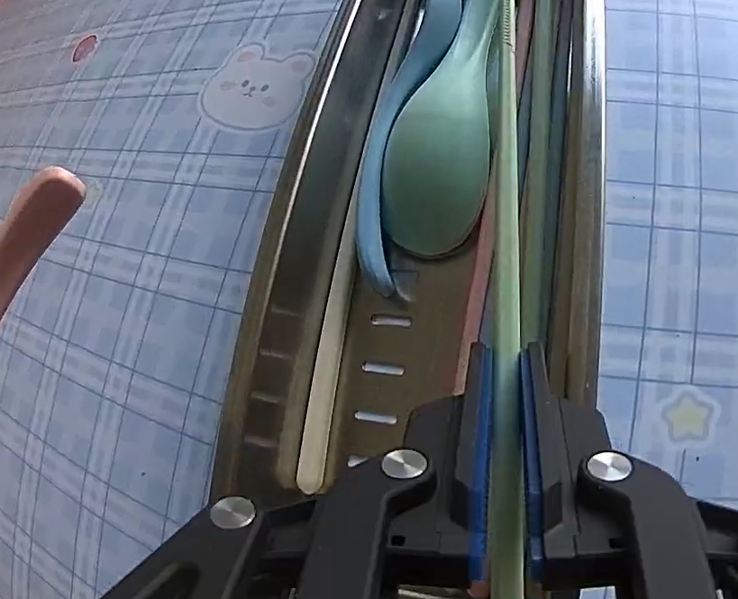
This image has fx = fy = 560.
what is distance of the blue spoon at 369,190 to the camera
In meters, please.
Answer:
approximately 0.18m
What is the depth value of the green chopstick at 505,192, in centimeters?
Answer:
approximately 14cm
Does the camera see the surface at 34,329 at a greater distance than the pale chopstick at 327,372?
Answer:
yes
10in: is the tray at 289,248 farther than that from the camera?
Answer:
no
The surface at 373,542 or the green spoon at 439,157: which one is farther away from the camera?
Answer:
the green spoon at 439,157
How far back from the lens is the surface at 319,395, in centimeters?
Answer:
approximately 18cm
